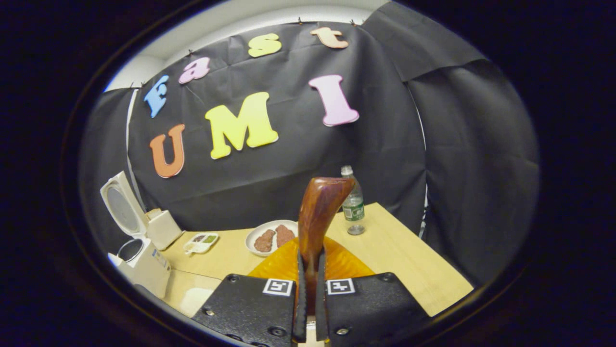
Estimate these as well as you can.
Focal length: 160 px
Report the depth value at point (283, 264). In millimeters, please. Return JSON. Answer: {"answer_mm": 83}
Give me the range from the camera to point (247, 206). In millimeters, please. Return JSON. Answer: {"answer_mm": 689}
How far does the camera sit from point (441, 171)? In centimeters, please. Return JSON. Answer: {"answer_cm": 57.6}
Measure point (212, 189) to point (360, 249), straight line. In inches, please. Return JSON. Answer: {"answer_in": 27.6}
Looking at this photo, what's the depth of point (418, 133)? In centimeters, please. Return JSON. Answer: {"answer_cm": 66.0}
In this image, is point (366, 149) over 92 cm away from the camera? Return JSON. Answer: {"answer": false}
